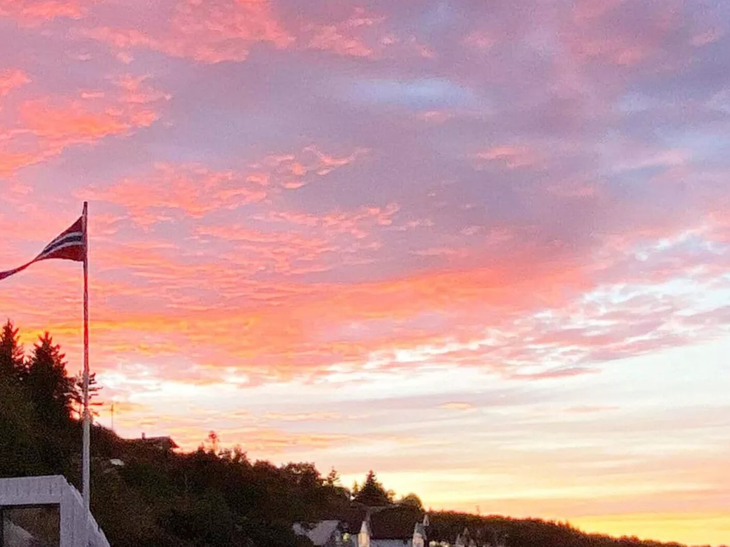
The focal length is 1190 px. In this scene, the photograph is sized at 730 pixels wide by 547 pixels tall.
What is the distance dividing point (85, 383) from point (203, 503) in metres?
56.9

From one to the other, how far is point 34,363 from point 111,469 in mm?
9457

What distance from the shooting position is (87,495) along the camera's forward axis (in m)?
23.1

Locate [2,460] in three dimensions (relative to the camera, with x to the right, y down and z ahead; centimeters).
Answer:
(-1658, 855, 5387)

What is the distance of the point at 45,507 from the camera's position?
23740mm

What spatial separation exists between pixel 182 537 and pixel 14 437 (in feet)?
64.1

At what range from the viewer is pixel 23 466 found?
5453 cm

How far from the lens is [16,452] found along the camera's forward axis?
55.4 m

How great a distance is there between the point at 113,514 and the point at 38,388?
16881 mm

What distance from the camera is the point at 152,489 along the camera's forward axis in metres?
77.7

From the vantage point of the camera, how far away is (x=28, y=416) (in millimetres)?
63455

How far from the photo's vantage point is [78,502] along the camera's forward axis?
2362 cm

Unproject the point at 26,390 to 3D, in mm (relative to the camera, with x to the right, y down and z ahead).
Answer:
(-20407, 7058, 71163)

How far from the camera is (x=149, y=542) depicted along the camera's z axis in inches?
2418

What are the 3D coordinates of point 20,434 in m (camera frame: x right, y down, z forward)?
(-16.77, 7.86, 57.45)

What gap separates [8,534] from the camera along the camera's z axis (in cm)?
2401
